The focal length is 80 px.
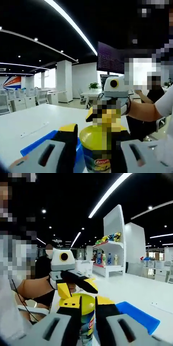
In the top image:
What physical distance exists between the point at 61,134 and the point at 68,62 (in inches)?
192.18

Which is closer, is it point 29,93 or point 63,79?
point 29,93

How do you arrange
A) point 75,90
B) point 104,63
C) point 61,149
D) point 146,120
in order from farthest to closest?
1. point 75,90
2. point 104,63
3. point 146,120
4. point 61,149

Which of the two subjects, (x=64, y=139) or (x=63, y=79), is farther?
(x=63, y=79)

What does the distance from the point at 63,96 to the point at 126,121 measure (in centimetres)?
402.4

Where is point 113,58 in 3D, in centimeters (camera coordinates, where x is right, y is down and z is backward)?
(35.1, -36.9, -91.9)

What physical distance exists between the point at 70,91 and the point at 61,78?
0.998 meters

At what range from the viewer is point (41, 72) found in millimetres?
5594

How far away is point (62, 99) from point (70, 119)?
3.832 meters

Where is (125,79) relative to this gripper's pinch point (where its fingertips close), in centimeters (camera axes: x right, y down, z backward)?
(11.9, -7.7, -9.9)

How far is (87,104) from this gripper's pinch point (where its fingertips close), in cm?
235.5

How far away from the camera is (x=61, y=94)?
13.699ft

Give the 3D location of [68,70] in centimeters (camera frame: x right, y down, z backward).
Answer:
(-111.7, -95.3, -448.9)

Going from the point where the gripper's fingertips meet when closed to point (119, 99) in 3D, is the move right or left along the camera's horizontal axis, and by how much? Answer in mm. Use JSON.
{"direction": "right", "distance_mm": 93}

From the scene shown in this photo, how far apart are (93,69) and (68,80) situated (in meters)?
1.725

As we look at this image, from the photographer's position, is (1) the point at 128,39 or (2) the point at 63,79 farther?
(2) the point at 63,79

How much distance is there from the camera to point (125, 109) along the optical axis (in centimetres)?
18.6

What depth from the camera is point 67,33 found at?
2.178 meters

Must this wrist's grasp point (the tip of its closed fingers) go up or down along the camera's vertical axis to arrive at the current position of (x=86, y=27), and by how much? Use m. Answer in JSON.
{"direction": "up", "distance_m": 1.921}

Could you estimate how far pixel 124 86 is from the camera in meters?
0.209

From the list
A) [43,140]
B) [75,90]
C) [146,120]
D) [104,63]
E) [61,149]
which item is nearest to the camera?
[61,149]

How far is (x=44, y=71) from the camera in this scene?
18.116 feet

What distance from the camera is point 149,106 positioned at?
0.878ft

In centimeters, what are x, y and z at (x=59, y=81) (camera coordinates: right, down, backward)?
(-163.5, -34.1, -441.9)

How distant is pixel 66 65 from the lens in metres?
4.355

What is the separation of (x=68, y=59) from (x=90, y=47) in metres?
2.146

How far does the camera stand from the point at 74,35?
7.586 ft
